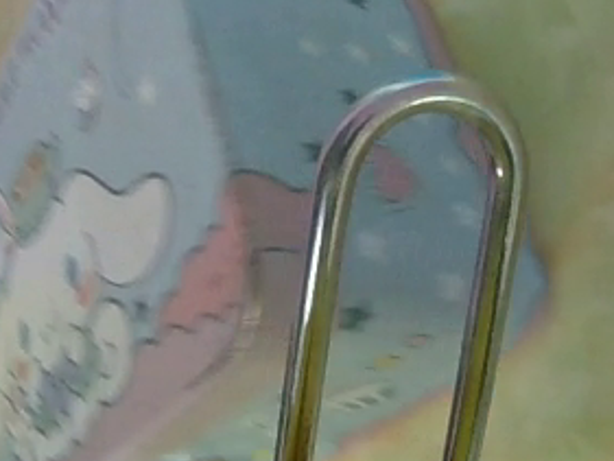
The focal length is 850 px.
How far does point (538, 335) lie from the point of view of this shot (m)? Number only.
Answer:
0.178
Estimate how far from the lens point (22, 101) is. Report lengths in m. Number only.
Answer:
0.222
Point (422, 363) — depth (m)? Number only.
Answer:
0.171
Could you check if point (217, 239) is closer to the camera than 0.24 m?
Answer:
Yes.
